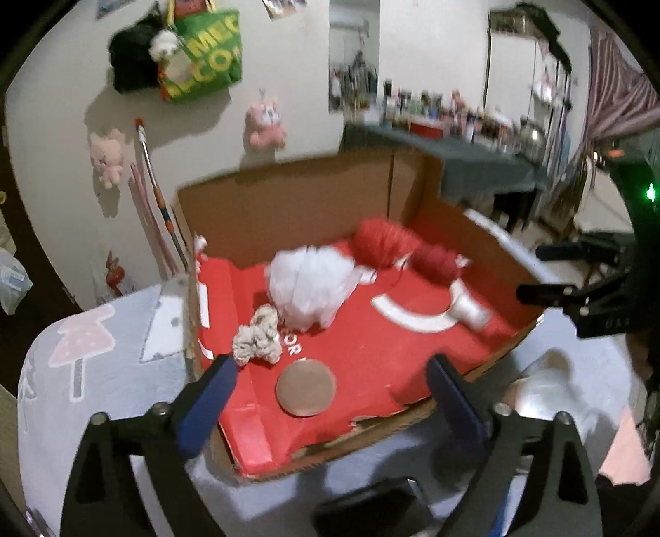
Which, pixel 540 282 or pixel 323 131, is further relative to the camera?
pixel 323 131

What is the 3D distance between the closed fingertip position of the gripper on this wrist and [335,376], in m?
0.110

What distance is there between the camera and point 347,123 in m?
1.120

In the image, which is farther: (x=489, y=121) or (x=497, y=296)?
(x=489, y=121)

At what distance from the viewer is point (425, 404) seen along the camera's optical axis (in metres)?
0.180

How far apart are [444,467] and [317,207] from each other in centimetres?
33.0

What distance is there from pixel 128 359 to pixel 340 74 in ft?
4.552

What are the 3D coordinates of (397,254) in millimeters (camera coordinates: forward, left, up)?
(326, -89, 42)

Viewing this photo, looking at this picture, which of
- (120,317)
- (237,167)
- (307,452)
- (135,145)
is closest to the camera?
(307,452)

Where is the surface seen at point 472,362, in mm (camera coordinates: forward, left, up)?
(231, -152, -81)

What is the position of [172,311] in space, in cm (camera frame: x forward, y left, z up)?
(28.2, 20.5, -3.2)

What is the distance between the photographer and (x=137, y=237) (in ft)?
3.356

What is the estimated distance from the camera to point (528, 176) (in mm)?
1004

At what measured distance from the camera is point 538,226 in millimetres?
1847

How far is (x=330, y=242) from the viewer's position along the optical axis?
372 millimetres

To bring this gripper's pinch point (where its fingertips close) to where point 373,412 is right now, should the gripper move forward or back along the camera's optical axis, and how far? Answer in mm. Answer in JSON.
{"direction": "forward", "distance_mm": 66}

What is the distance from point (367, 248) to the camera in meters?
0.330

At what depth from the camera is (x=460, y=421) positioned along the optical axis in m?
0.074

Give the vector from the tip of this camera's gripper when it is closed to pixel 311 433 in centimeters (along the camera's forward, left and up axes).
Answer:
(5.4, 1.6, -8.6)

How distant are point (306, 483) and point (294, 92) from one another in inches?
52.56

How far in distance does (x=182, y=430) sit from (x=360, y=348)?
205 millimetres

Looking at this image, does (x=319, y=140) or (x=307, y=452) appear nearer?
(x=307, y=452)

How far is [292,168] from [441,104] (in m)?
1.541

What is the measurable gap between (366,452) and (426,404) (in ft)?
0.212

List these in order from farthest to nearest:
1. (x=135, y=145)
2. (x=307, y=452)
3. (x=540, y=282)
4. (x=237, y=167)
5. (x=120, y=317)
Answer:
1. (x=237, y=167)
2. (x=135, y=145)
3. (x=120, y=317)
4. (x=540, y=282)
5. (x=307, y=452)

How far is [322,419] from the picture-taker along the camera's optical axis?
19.7 cm

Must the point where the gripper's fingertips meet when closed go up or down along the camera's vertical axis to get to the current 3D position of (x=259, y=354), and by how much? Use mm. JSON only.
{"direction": "down", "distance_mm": 26}
